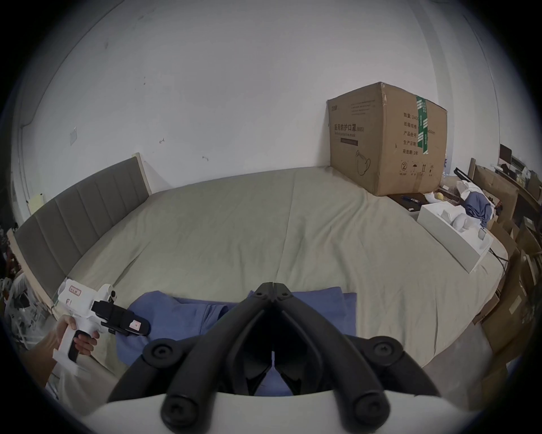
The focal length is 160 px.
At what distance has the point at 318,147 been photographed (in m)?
1.072

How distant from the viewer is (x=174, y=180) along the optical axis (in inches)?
44.11

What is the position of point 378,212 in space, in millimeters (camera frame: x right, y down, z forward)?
(379, -16, 486)

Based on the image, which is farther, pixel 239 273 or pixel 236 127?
pixel 236 127

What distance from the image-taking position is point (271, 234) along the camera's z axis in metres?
0.453

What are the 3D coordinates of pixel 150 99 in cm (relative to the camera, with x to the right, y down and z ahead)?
(-91.0, -89.8, 76.8)

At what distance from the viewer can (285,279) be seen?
312 millimetres

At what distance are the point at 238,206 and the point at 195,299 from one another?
0.417m

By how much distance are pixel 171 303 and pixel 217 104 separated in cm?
114.1

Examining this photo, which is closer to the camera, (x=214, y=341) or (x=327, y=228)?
(x=214, y=341)

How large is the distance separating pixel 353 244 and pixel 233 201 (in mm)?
514

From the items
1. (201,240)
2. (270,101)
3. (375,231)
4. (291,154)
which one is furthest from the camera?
(291,154)

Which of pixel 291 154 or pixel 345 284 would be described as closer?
pixel 345 284

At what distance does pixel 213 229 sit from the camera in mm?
508

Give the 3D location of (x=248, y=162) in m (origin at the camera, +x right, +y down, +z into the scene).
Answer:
(-0.161, -0.393, 1.102)

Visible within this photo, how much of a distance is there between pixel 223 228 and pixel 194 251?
0.411 feet

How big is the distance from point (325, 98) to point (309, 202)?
34.02 inches

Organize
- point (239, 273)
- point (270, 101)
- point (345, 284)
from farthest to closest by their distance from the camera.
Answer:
point (270, 101), point (239, 273), point (345, 284)

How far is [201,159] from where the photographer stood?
1063 millimetres

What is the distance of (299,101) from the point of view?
904mm

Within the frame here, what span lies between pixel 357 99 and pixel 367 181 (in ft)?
1.366

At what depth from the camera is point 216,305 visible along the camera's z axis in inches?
9.93

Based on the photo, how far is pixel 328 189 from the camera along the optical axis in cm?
70.0
